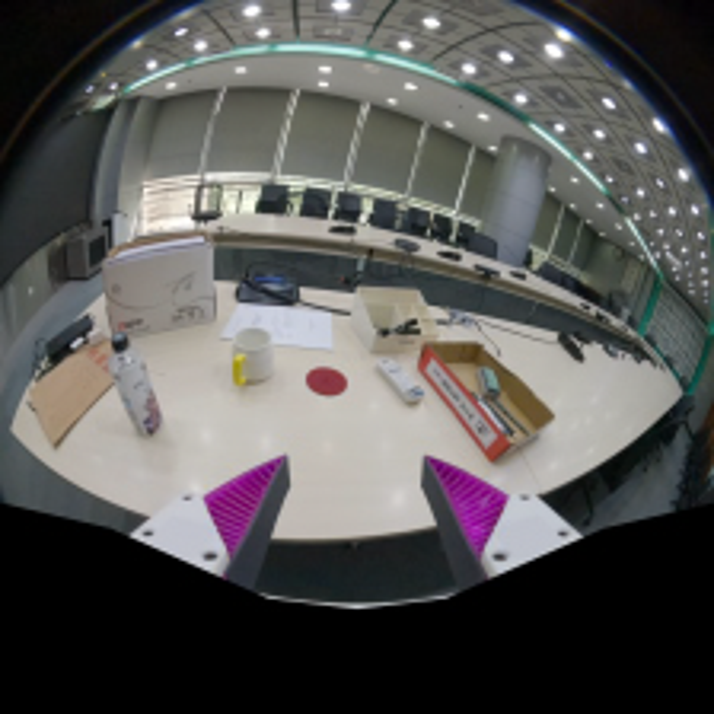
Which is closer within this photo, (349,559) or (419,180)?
(349,559)

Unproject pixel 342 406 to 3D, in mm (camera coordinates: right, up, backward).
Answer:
(-32, -102, -553)

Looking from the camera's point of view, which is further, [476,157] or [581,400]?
[476,157]

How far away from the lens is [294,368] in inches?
24.41

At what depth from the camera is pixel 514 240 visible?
12.505ft

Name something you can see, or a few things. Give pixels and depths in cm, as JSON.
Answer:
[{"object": "table", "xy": [352, 447], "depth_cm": 47.4}, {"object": "bottle", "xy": [135, 390], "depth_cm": 31.8}, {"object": "cup", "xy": [250, 358], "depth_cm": 51.4}, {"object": "small red disc", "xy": [326, 380], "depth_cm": 60.6}, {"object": "open box", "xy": [486, 396], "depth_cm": 66.5}]

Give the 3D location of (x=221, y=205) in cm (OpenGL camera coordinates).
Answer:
(-241.0, 263.1, -392.8)

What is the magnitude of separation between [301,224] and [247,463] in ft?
7.21

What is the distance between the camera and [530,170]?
10.036 ft

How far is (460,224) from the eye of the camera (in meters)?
5.45

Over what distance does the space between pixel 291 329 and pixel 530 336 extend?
1.08m

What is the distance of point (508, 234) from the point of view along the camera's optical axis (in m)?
3.80

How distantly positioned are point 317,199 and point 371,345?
423.6 centimetres

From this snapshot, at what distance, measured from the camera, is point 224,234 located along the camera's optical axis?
1657mm

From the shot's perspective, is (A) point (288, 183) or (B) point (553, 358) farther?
(A) point (288, 183)

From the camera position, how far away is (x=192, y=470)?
1.159 feet

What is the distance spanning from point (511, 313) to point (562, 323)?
152.5 cm

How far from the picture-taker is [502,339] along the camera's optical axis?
101.8 cm
